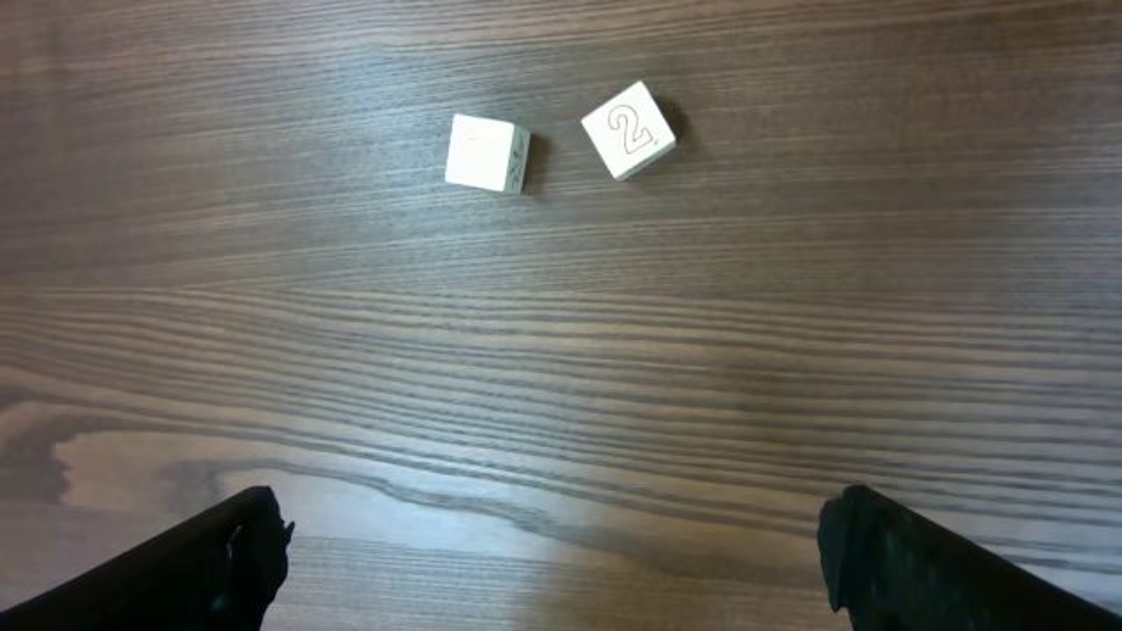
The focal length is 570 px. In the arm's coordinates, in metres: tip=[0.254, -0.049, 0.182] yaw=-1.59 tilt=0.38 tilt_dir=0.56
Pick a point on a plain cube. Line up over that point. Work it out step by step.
Plain cube: at (624, 125)
Going straight down, the gripper lands at: (644, 332)
Gap right in the image ≈ -0.009 m
Gap up in the image ≈ 0.093 m
Image right, in the arm's axes = (cos(yaw), sin(yaw)) = (cos(-1.59), sin(-1.59)) = (-0.019, -1.000)
Image up, in the arm's axes = (-sin(yaw), cos(yaw)) = (1.000, -0.019)
Move = gap right × image right + gap up × image up = -0.009 × (-0.019, -1.000) + 0.093 × (1.000, -0.019) = (0.093, 0.007) m
New position = tip + move = (0.254, -0.049) + (0.093, 0.007) = (0.347, -0.042) m
Distance to move = √(0.093² + 0.007²) = 0.093 m
Lined up to begin with (within 0.02 m)? 0.093 ≥ 0.02, so no
